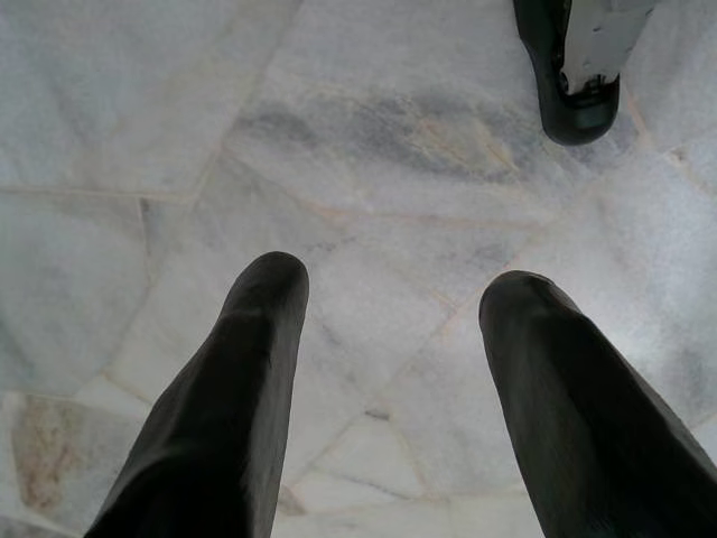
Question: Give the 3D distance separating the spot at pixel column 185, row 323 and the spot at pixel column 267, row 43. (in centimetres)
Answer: Approximately 36.2 cm.

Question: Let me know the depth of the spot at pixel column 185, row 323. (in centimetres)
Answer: Approximately 60.7 cm.

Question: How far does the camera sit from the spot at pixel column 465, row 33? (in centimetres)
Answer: Approximately 43.3 cm.

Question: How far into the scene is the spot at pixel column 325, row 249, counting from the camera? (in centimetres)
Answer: Approximately 53.4 cm.

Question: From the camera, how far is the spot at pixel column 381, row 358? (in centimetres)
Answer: Approximately 57.9 cm.

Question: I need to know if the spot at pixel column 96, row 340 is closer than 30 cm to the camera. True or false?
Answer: False.

